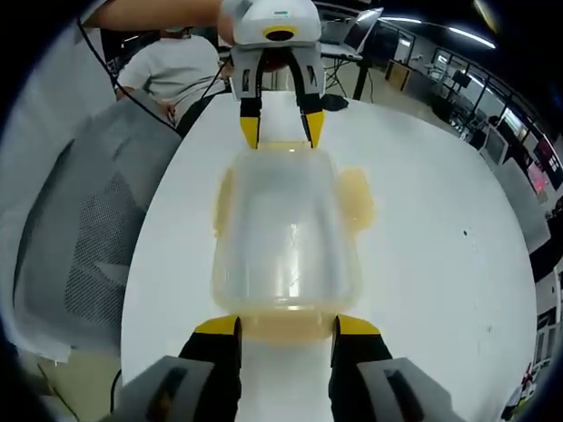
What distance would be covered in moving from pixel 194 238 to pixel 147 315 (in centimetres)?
12.5

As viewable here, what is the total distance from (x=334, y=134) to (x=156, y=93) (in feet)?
2.943

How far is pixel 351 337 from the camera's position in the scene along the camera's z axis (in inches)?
2.89

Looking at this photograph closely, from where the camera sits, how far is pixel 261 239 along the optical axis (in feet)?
0.679

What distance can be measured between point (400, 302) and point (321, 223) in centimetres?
15.0

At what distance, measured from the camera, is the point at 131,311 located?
6.58 inches

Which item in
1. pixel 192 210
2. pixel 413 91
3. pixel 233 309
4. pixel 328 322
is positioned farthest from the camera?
pixel 413 91

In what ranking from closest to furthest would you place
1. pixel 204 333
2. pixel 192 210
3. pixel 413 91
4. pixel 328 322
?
pixel 204 333 → pixel 328 322 → pixel 192 210 → pixel 413 91

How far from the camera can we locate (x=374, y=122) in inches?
17.36

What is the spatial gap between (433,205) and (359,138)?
216mm

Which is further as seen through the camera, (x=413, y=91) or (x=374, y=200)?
(x=413, y=91)

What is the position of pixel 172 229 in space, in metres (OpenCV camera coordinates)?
(-0.154, 0.024, 0.241)

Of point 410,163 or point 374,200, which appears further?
point 410,163

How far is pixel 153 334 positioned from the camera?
15.7 cm

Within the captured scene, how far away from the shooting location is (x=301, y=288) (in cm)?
17.6

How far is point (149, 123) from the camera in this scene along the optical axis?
0.285 m

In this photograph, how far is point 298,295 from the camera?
17.1cm

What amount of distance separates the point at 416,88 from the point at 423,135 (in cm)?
414.6

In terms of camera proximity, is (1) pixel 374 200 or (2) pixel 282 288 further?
(1) pixel 374 200

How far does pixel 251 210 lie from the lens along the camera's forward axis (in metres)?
0.227

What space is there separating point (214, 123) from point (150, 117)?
156mm

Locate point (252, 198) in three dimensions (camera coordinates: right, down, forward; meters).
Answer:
(-0.035, -0.016, 0.235)

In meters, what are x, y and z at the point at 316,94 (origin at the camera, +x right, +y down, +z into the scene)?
(0.038, -0.129, 0.181)
